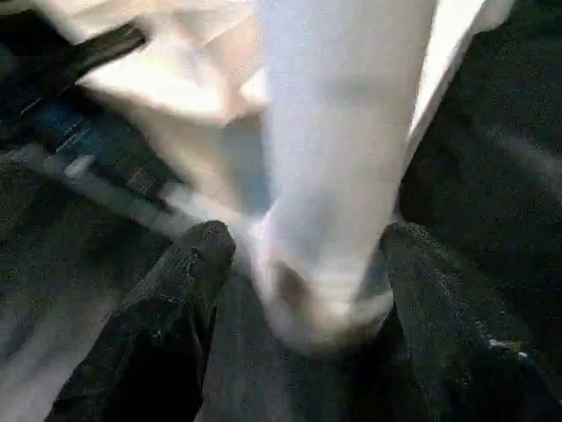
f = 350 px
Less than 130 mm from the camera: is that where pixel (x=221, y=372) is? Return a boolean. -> False
